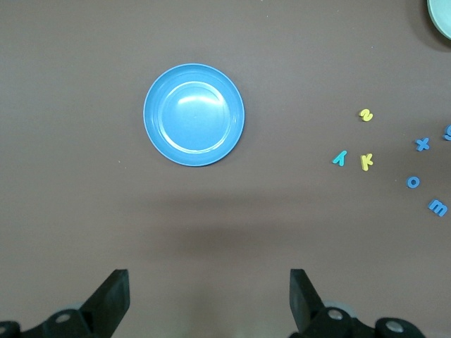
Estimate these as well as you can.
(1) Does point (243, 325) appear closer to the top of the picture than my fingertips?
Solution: No.
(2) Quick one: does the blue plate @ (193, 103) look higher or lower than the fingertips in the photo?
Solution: Higher.
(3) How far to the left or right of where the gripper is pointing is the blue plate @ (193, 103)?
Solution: Left 5.9 cm.
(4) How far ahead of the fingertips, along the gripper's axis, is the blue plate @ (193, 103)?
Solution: 39.6 cm.
